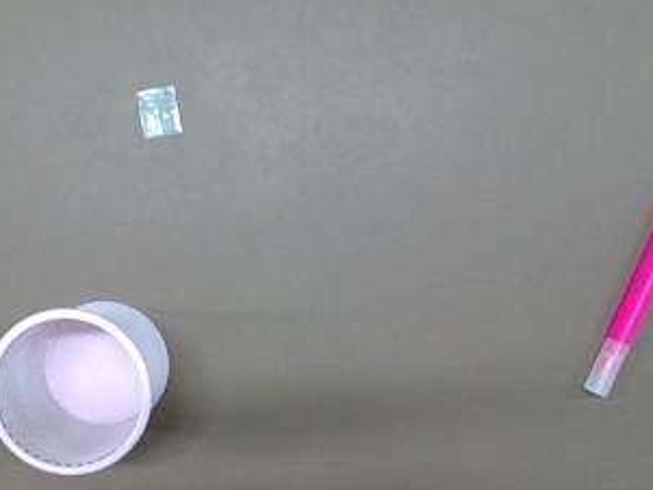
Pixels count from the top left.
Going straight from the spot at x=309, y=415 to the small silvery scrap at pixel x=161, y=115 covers 21cm.
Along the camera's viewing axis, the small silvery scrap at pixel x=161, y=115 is 51cm out.
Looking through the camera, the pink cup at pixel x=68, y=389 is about 50cm away.
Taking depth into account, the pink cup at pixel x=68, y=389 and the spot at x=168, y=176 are 14cm apart.
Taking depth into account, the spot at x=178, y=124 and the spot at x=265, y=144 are 5cm apart.
